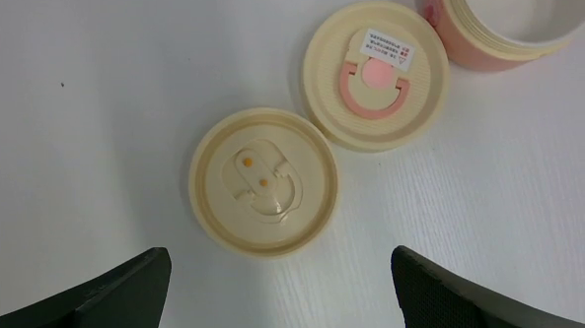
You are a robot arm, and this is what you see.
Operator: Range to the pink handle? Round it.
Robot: 12 inches
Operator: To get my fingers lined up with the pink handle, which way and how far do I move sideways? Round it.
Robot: 2 inches right
